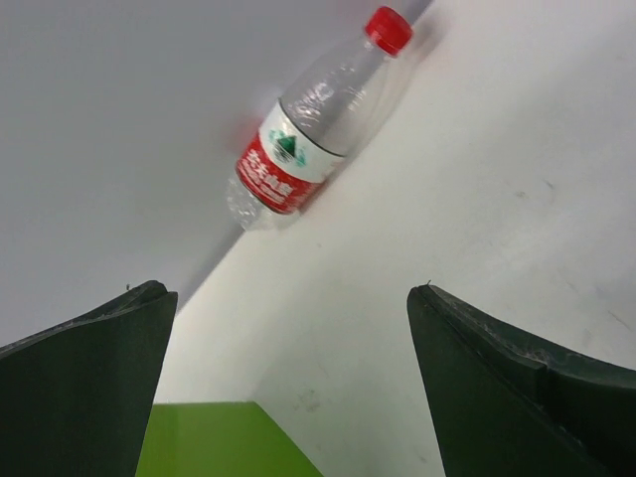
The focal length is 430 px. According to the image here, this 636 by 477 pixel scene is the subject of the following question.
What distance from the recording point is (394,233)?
32.0 cm

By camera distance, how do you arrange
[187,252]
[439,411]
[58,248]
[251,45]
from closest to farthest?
[439,411], [251,45], [58,248], [187,252]

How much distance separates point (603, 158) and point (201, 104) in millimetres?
284

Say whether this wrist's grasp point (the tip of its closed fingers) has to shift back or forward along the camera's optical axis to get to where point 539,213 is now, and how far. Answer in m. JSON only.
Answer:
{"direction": "forward", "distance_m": 0.090}

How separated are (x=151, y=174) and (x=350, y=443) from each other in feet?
0.958

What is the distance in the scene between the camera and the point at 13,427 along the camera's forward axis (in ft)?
0.211

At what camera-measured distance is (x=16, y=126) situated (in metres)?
0.321

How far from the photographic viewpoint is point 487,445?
9.2 centimetres

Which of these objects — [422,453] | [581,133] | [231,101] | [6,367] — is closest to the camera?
[6,367]

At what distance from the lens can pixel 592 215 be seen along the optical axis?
0.219 m

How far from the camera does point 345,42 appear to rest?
335 millimetres

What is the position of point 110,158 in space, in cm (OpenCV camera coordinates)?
(-18.3, -7.1, 37.2)

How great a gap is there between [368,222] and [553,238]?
0.458 ft

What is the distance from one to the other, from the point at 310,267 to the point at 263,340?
0.100 metres

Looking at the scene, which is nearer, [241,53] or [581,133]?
[581,133]

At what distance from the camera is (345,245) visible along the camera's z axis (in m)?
0.358

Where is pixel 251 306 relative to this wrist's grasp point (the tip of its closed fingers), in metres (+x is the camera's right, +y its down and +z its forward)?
(-0.062, 0.055, 0.313)

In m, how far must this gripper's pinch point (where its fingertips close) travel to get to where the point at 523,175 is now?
0.169

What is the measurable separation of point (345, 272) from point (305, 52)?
0.583 ft

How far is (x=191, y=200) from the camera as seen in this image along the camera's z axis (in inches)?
17.57

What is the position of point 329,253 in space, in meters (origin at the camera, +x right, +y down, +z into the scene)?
(0.009, 0.013, 0.374)

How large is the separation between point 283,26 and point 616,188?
0.238 metres

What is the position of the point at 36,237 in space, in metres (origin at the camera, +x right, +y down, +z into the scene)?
(-0.290, -0.001, 0.427)

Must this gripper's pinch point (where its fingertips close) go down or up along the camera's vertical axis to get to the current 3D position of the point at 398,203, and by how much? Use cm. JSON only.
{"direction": "up", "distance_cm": 4.4}

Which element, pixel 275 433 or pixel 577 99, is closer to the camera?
pixel 577 99

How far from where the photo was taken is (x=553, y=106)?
9.49 inches

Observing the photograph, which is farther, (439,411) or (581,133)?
(581,133)
